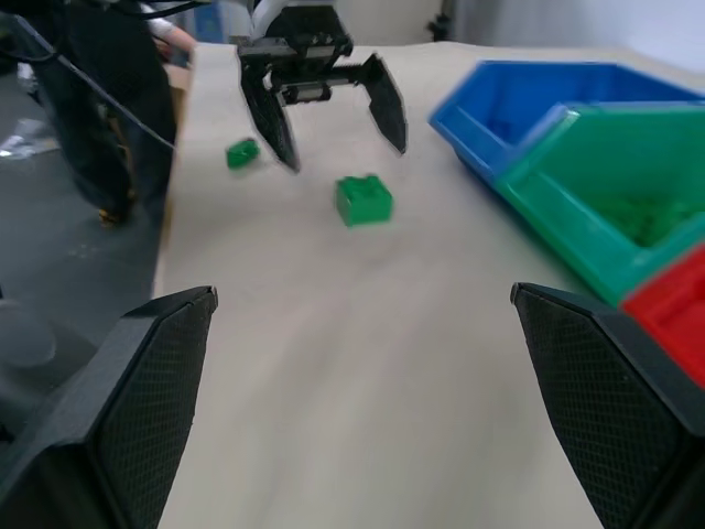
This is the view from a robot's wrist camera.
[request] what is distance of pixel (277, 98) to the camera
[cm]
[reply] Roughly 28.2 cm from the viewpoint.
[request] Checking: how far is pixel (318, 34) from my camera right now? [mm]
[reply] I'd estimate 278 mm.
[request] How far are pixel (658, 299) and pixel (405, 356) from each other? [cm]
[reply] Straight line: 11.7 cm.
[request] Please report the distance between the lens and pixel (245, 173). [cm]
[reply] Around 33.7 cm.
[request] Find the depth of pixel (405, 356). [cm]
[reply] I'd say 20.7 cm.
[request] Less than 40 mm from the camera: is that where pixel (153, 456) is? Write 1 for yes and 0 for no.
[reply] 0
